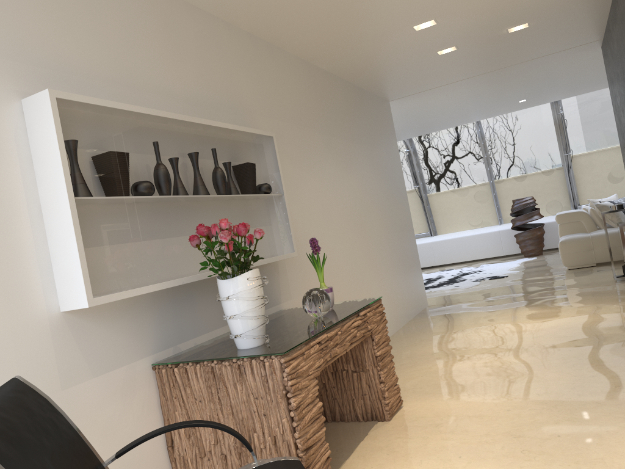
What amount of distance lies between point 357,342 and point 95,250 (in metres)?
1.57

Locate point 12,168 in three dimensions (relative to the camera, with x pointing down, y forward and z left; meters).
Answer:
(-0.27, 2.22, 1.23)

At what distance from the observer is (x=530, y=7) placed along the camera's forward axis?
4883mm

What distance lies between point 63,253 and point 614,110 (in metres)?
6.62

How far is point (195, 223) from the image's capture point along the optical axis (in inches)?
116

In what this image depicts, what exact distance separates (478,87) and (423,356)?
4.50 metres

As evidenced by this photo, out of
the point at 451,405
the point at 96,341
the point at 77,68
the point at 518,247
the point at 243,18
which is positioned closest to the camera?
the point at 96,341

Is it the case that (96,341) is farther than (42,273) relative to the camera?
Yes

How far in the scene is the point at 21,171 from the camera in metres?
2.25

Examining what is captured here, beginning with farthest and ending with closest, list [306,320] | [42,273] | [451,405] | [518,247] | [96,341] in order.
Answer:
[518,247] → [451,405] → [306,320] → [96,341] → [42,273]

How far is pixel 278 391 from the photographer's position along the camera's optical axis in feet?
7.90

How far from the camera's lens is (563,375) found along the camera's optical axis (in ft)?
12.0

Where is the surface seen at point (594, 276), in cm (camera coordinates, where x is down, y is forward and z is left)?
(57, 733, -381)

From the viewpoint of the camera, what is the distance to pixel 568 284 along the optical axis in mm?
7133

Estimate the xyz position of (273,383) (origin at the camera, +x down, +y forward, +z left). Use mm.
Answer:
(664, 2417, 173)

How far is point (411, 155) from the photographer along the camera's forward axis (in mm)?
12614

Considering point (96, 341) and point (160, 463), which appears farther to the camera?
point (160, 463)

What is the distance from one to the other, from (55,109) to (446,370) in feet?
10.9

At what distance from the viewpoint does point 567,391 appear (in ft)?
11.0

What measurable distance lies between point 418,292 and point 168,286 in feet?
16.6

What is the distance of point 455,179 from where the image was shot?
1253 centimetres

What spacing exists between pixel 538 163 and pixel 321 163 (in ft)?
27.2

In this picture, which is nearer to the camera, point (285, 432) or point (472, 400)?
point (285, 432)
